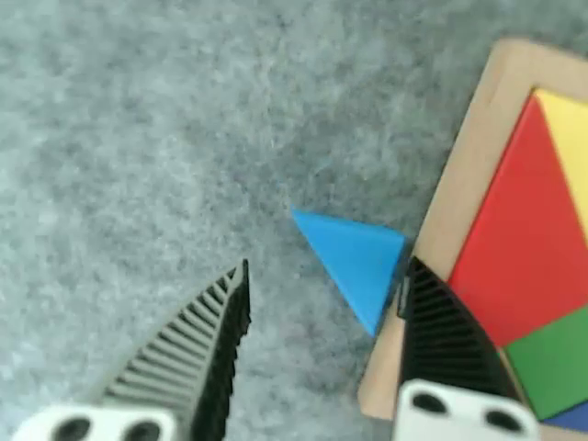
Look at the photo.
Input: If I'm looking through this camera, how far away is the blue triangle @ [353, 257]? (in inches)
Output: Depth: 4.8 inches.
Input: How far do you reckon the surface at [156, 353] is from the tray @ [464, 202]? (in inches)
Output: approx 3.5 inches
Input: Distance between the surface at [354, 380] and the blue triangle @ [353, 257] please
(in inches)
Output: Roughly 1.9 inches in a straight line.
Input: Is the surface at [156, 353] farther from the camera than the tray @ [464, 202]? True or false?
Output: False.
Input: Camera-to-surface at [242, 65] range? (in inches)
Output: Its depth is about 4.5 inches.
Input: How far away from the viewer does the surface at [272, 64] sit? (in inches)
Output: Depth: 4.5 inches.
Input: The surface at [354, 380] is how far from the camera? (in inches)
Output: The surface at [354, 380] sits about 5.6 inches away.
